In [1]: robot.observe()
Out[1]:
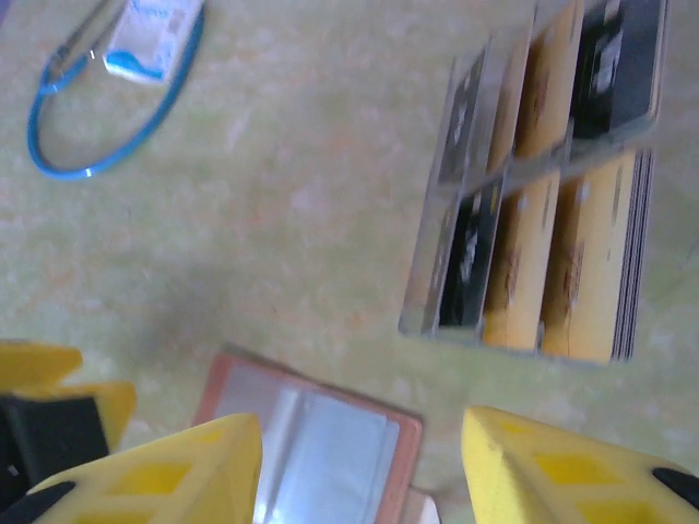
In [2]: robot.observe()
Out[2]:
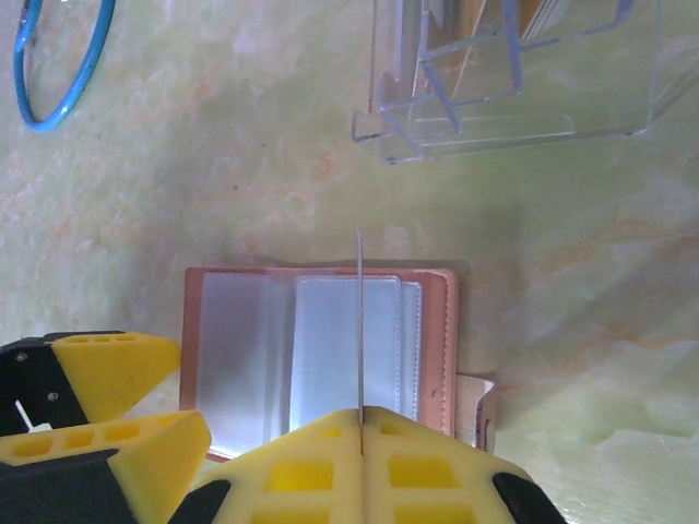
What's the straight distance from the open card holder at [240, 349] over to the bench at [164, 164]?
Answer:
146 millimeters
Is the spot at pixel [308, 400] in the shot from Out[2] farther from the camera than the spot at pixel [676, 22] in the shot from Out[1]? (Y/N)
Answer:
N
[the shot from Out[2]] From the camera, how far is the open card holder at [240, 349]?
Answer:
232 millimeters
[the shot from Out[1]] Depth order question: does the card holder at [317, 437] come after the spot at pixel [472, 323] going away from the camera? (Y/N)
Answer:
Y
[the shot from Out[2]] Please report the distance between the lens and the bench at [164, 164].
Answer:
291 millimeters
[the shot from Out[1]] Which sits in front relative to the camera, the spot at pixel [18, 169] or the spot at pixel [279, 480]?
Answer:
the spot at pixel [279, 480]
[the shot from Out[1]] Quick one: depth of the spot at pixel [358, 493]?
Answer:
274 millimeters
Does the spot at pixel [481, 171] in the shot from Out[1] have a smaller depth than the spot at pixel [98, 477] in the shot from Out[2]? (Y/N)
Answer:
N
